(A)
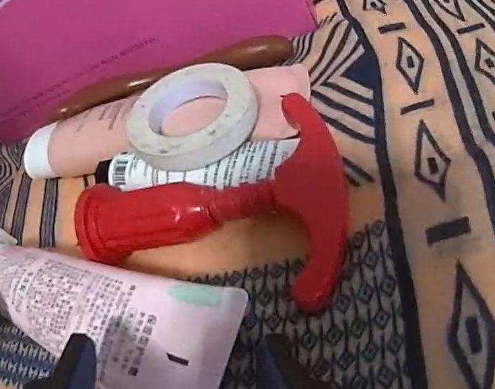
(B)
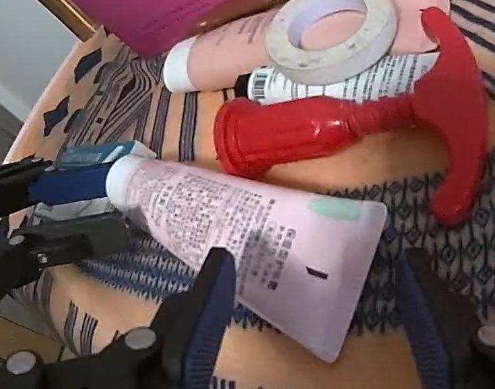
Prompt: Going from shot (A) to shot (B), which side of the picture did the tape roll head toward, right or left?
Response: right

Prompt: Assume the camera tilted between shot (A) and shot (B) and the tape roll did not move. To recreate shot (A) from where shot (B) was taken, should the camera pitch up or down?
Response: up

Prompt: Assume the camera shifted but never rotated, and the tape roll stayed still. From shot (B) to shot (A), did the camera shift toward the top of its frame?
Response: yes

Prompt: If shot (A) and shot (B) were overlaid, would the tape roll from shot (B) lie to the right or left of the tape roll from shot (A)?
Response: right

